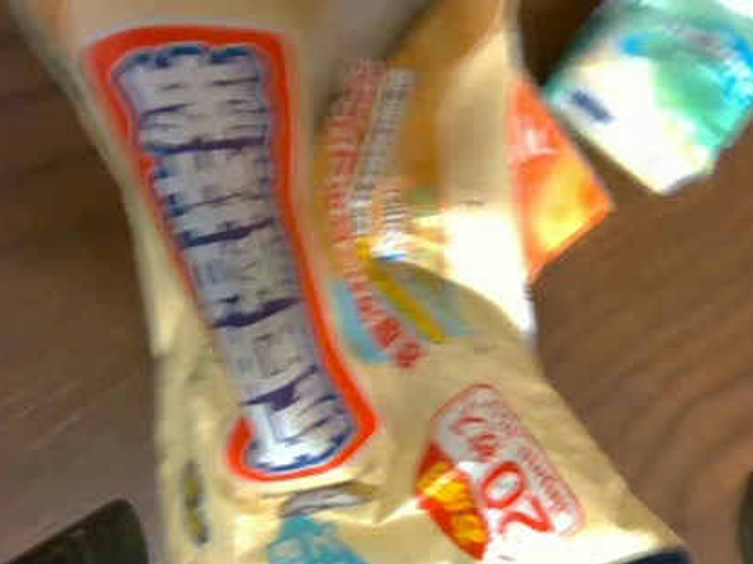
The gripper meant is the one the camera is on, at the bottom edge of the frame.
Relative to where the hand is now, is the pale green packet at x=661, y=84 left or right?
right
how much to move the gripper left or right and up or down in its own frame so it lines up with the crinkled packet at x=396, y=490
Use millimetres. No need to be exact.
left: 7 millimetres and down: 22 millimetres
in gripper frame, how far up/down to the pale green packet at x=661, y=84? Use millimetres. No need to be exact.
up: 64 millimetres
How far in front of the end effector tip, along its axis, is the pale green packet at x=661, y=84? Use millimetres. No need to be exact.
approximately 113 millimetres
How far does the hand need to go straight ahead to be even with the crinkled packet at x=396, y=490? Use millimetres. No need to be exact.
approximately 38 millimetres
